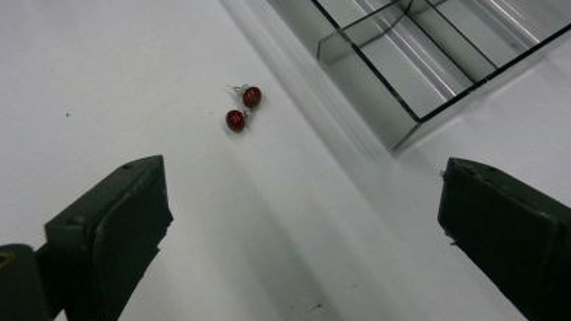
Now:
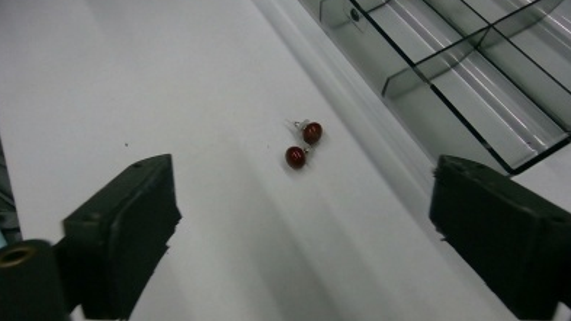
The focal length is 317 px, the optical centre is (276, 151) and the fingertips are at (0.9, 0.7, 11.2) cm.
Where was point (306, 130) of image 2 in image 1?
[245, 94]
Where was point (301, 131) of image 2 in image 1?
[241, 95]
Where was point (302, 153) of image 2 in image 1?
[242, 116]
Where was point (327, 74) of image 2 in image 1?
[268, 41]
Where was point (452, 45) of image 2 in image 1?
[381, 9]
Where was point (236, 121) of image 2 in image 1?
[178, 88]
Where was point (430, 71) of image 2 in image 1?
[363, 36]
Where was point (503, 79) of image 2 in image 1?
[430, 43]
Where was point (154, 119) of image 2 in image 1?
[96, 89]
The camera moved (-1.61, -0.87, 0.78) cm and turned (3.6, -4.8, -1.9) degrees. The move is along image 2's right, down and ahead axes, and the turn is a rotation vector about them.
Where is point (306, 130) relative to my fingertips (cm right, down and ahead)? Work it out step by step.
In image 1: (245, 94)
Lens distortion: small
Without the rotation = (245, 94) rotated by (-3.6, 4.8, 1.9) degrees = (273, 114)
Parallax in x = 273 - 306 = -33 px
Pixels from centre = 273 - 276 = -3 px
Depth = (focal length * move right - pixels from centre * move ahead) / parallax = (317 * (-1.61) - (-3) * 0.78) / (-33) = (-510.37 - (-2.34)) / (-33) = -508.03 / (-33) = 15.4 cm
Right of the camera = (x - centre x) * depth / focal length = (306 - 276) * 15.4 / 317 = 1.5 cm
Down from the camera = (y - centre y) * depth / focal length = (130 - 151) * 15.4 / 317 = -1.0 cm
From the fingertips = (right, down, depth) - fingertips = (1.5, -1.0, 15.4) - (0.9, 0.7, 11.2) = (0.6, -1.7, 4.2) cm
Would the fingertips close on that exact spot? no
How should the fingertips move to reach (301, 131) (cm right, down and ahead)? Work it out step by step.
In image 1: (241, 95)
Lens distortion: small
Without the rotation = (241, 95) rotated by (-3.6, 4.8, 1.9) degrees = (269, 115)
Parallax in x = 269 - 301 = -32 px
Pixels from centre = 269 - 276 = -7 px
Depth = (focal length * move right - pixels from centre * move ahead) / parallax = (317 * (-1.61) - (-7) * 0.78) / (-32) = (-510.37 - (-5.46)) / (-32) = -504.91 / (-32) = 15.8 cm
Right of the camera = (x - centre x) * depth / focal length = (301 - 276) * 15.8 / 317 = 1.2 cm
Down from the camera = (y - centre y) * depth / focal length = (131 - 151) * 15.8 / 317 = -1.0 cm
From the fingertips = (right, down, depth) - fingertips = (1.2, -1.0, 15.8) - (0.9, 0.7, 11.2) = (0.3, -1.7, 4.6) cm
Would the fingertips close on that exact spot? no
